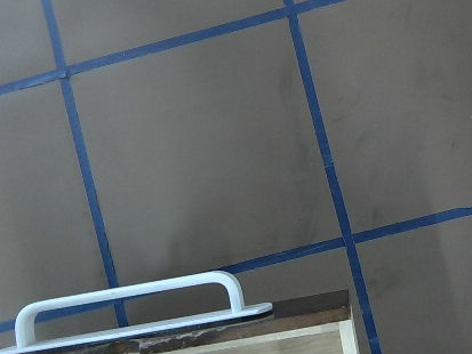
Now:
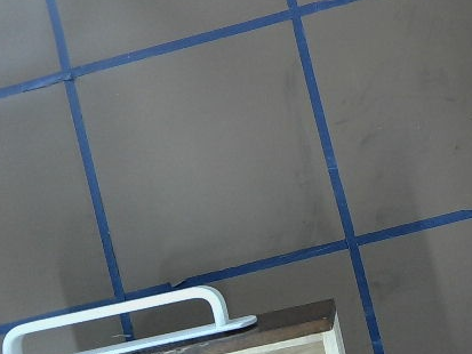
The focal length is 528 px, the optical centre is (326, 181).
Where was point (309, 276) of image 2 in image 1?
[305, 275]
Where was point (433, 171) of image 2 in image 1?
[430, 169]
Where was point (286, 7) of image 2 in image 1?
[282, 4]
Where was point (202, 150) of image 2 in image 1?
[198, 148]
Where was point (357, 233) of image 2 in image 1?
[353, 231]
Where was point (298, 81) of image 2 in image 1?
[295, 79]
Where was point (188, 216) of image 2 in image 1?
[184, 214]
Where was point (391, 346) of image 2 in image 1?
[388, 344]
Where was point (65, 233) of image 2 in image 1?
[61, 232]
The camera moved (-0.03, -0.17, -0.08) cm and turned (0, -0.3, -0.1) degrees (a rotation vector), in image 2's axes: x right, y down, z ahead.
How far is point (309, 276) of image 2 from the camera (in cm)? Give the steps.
Same point in image 1: (305, 275)
Lens distortion: small
Without the rotation = (305, 275) rotated by (0, 0.3, 0.1) degrees = (308, 275)
Disparity in x = 308 - 309 = -1 px, too small to triangulate
Estimated depth: about 53.8 cm
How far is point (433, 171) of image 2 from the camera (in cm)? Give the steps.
Same point in image 1: (430, 169)
Lens distortion: small
Without the rotation = (430, 169) rotated by (0, 0.3, 0.1) degrees = (433, 169)
Disparity in y = 169 - 171 = -2 px, too small to triangulate
Estimated depth: about 53.3 cm
